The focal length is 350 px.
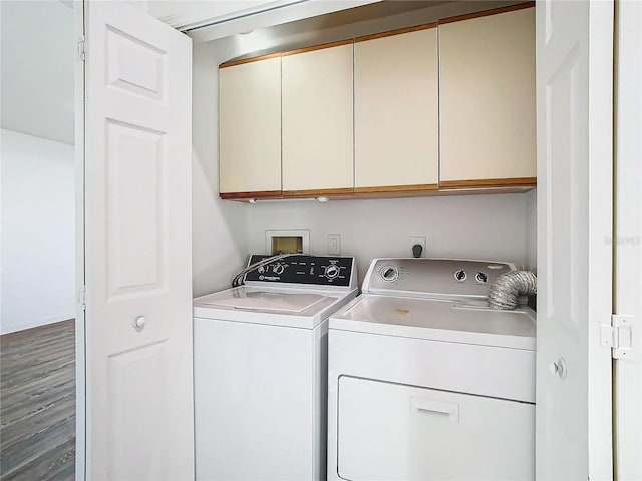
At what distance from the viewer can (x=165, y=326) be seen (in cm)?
146

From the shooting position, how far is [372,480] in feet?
4.34

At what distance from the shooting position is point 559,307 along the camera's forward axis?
894 millimetres

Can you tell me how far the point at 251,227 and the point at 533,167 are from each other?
166cm

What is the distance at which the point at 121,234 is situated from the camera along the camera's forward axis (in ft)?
4.19

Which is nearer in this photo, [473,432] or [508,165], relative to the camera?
[473,432]

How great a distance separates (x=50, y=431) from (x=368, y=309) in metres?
2.22

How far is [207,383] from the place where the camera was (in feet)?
5.21

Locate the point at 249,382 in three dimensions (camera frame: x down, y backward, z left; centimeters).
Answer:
(61, -150, 31)

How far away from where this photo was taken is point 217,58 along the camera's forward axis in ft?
6.66

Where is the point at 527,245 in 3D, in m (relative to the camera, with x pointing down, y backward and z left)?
(0.02, -1.76, -1.04)

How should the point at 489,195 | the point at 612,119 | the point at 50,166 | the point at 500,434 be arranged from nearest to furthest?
the point at 612,119 < the point at 500,434 < the point at 489,195 < the point at 50,166

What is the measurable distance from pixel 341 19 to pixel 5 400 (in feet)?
11.4

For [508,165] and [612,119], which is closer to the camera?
[612,119]

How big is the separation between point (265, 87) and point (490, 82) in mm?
1134

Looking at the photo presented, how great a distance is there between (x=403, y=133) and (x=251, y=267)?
1154 millimetres

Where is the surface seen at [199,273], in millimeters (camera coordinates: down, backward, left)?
(179, -1920, 670)

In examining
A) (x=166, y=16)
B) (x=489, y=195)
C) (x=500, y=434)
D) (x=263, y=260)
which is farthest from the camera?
(x=263, y=260)

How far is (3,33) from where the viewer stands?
2.05 meters

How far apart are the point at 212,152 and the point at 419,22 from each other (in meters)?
1.37

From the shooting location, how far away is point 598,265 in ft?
2.24

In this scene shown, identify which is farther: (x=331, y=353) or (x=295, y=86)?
(x=295, y=86)

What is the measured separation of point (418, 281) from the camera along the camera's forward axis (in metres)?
1.81
